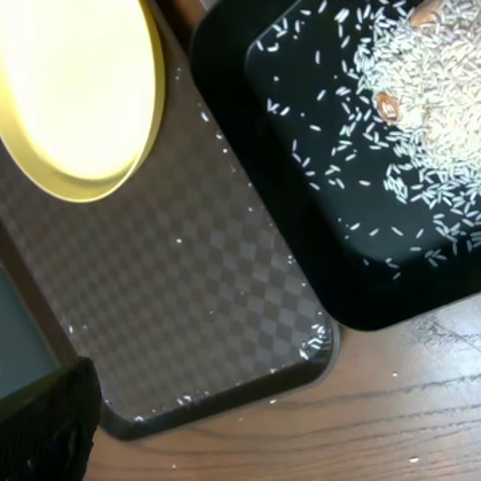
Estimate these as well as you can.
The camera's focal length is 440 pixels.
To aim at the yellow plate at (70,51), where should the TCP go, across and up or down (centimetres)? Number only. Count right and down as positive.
[-16.2, -6.5]
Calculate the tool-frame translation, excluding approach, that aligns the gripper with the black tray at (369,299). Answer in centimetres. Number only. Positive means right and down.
[4.7, 6.6]
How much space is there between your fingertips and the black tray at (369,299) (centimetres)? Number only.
16.4
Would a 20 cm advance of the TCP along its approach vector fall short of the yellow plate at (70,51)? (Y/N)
Y
